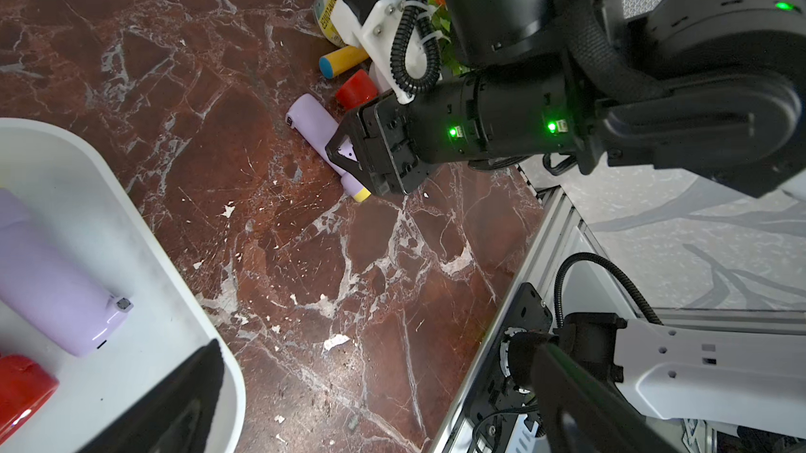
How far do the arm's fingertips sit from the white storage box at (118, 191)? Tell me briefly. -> Measured from the fingertips, the white storage box at (118, 191) is 207 millimetres away.
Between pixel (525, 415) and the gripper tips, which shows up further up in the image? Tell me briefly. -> In the image, the gripper tips appear further up.
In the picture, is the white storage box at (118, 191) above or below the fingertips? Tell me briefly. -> In the picture, the white storage box at (118, 191) is above the fingertips.
